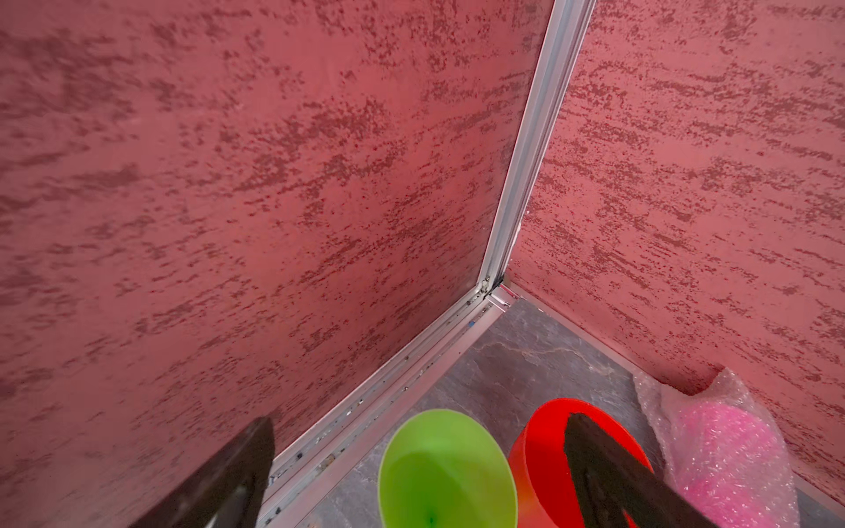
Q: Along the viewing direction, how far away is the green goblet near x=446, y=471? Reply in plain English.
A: Estimated at 23.9 cm.
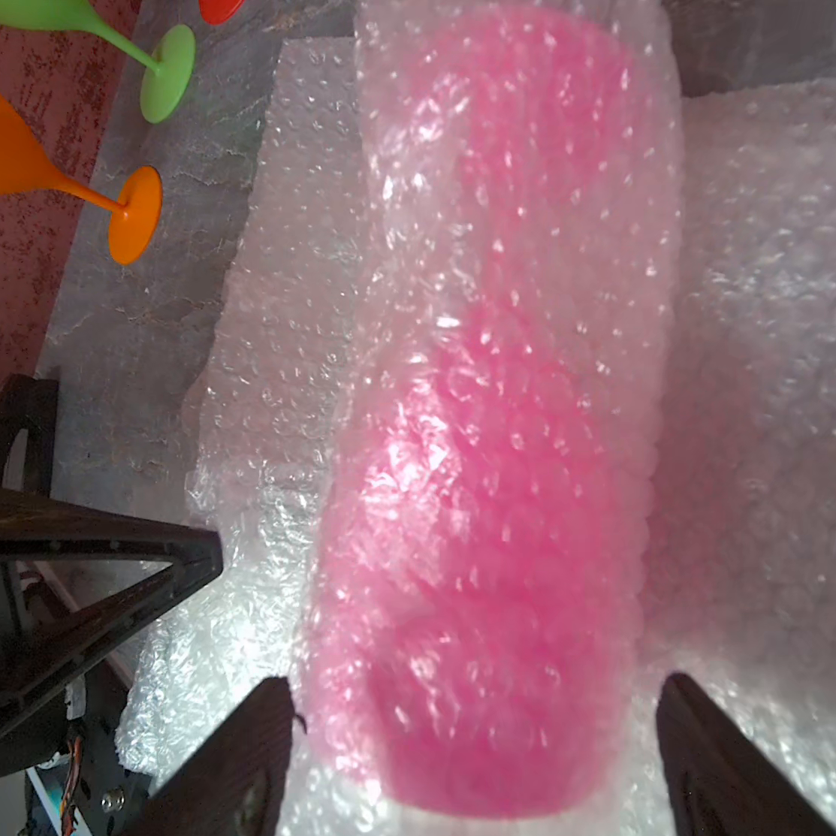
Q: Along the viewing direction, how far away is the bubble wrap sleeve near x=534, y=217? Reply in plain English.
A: Estimated at 10.2 cm.
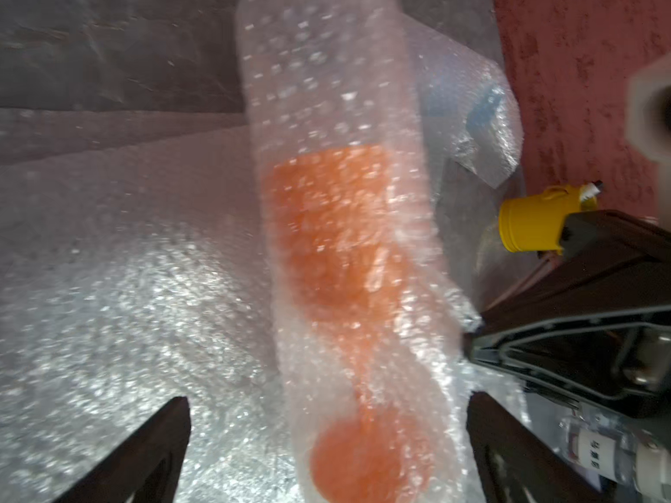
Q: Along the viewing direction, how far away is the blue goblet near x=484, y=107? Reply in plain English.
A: Estimated at 39.5 cm.
